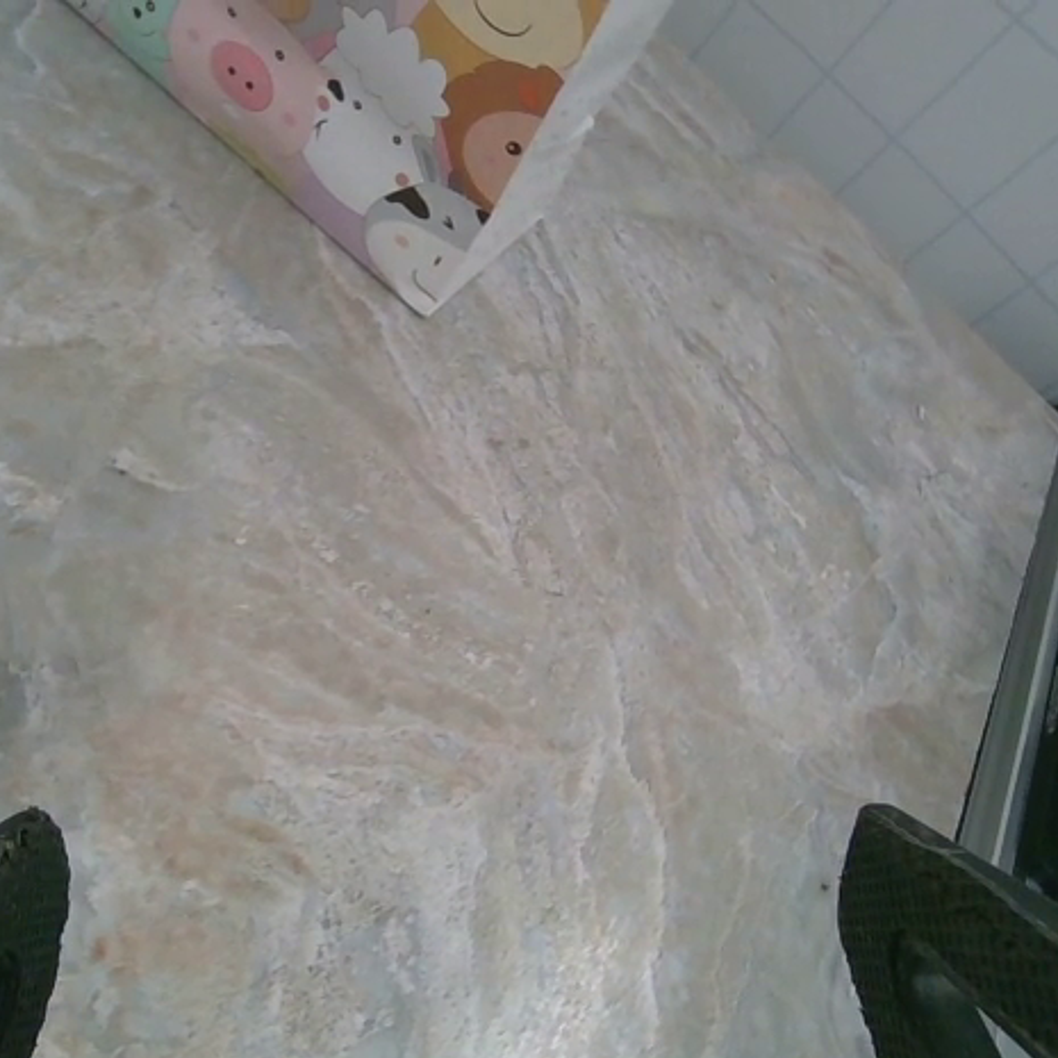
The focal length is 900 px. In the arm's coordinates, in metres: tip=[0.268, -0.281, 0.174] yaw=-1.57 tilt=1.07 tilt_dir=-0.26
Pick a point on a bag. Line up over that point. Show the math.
Bag: pixel (424, 126)
Where the gripper would land: (173, 982)
Error right in the picture ≈ 0.032 m
Error up in the picture ≈ 0.263 m
Picture right, in the arm's axes = (cos(yaw), sin(yaw)) = (cos(-1.57), sin(-1.57)) = (0.001, -1.000)
Picture up, in the arm's axes = (-sin(yaw), cos(yaw)) = (1.000, 0.001)
Move = error right * picture right + error up * picture up = 0.032 * (0.001, -1.000) + 0.263 * (1.000, 0.001) = (0.263, -0.032) m
Goal = tip + move = (0.268, -0.281) + (0.263, -0.032) = (0.531, -0.313) m
Distance to move = sqrt(0.263^2 + (-0.032)^2) = 0.265 m
Lined up to begin with (within 0.02 m)? 0.265 >= 0.02, so no
